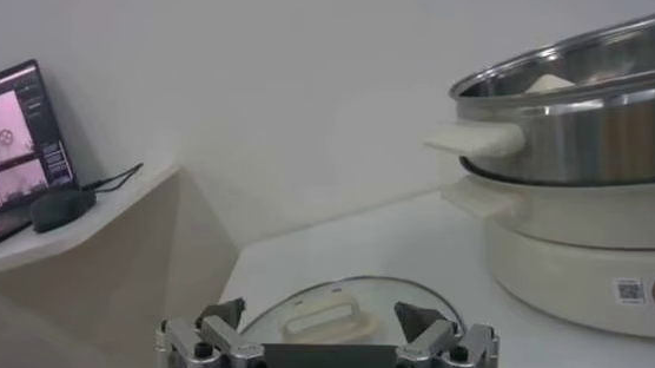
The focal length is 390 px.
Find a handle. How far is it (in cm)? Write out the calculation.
Position in the image: (472, 139)
Edges: (432, 136), (525, 142)
Size in pixels = sqrt((525 - 432)**2 + (142 - 136)**2) = 93 px
Actual size ~ 8.4 cm
Depth = focal length * actual size / size in pixels = 390 * 8.4 / 93 = 35.2 cm
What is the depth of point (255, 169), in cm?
75.5
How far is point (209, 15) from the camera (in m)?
0.668
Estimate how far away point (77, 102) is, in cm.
74.0
